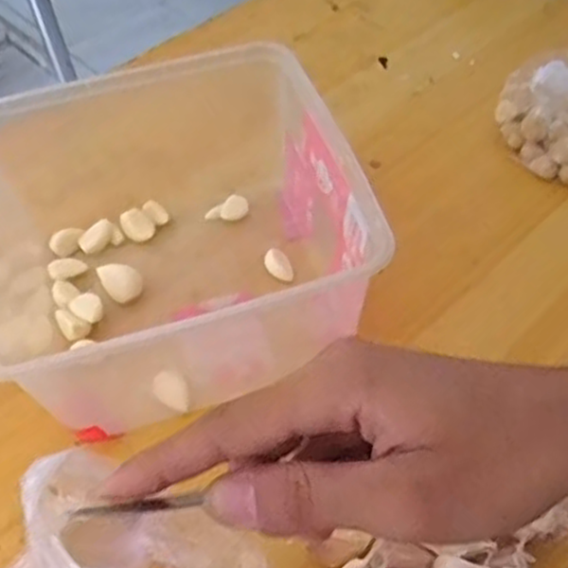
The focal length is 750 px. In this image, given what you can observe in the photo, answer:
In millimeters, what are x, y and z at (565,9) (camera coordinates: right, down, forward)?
(254, -247, 649)

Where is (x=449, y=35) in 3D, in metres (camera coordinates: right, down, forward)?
(0.144, -0.216, 0.636)

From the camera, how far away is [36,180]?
0.569m

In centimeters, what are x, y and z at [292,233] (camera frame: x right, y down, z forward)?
(0.6, -3.4, 50.0)

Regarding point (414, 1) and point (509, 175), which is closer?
point (509, 175)

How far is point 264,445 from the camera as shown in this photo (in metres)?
0.244

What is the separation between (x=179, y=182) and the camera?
528 millimetres

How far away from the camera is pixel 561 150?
0.490 m

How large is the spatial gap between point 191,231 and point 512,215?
0.709ft

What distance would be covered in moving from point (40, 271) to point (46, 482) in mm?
203

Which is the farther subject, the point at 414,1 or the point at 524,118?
the point at 414,1

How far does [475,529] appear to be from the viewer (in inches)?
9.01

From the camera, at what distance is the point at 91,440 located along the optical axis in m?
0.411

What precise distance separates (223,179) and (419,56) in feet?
0.685

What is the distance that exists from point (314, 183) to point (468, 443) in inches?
9.90

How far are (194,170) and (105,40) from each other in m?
1.503

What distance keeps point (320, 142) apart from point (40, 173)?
254 millimetres

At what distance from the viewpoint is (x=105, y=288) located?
0.471m

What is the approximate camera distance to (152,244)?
503 mm

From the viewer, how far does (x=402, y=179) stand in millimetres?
529
